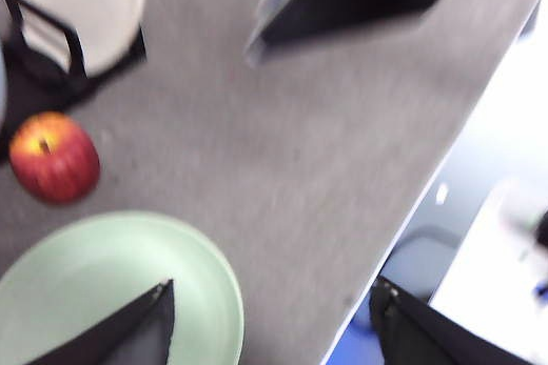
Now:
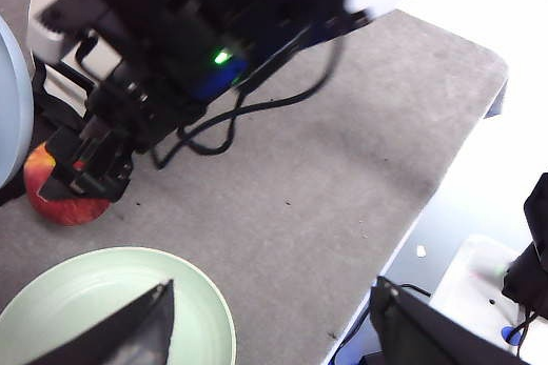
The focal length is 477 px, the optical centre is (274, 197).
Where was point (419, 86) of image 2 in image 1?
[444, 12]
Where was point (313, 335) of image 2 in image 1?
[327, 302]
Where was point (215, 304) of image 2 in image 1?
[220, 274]
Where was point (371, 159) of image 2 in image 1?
[389, 101]
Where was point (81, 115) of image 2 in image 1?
[66, 69]
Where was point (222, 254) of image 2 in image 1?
[227, 216]
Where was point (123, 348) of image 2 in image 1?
on the gripper
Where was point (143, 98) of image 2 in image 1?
moved
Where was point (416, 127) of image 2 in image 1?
[440, 61]
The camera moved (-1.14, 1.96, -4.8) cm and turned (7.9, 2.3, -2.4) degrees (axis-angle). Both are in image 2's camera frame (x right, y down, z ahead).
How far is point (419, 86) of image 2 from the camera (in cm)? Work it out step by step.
Match in image 1: (444, 12)
Lens distortion: small
Without the rotation = (444, 12) rotated by (-7.9, -2.3, 2.4) degrees = (422, 93)
Disparity in y = 93 - 86 = 7 px, too small to triangulate
Depth by eye ≈ 72.5 cm
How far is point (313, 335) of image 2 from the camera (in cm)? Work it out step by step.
Match in image 1: (327, 302)
Lens distortion: small
Without the rotation = (327, 302) rotated by (-7.9, -2.3, 2.4) degrees = (303, 375)
Disparity in y = 375 - 335 = 40 px
Pixels from centre = 375 - 197 = 178 px
Depth = (focal length × move down - pixels from centre × move ahead) / disparity = (477 × 1.96 - 178 × (-4.8)) / 40 = (934.92 - (-854.4)) / 40 = 1789.32 / 40 = 44.7 cm
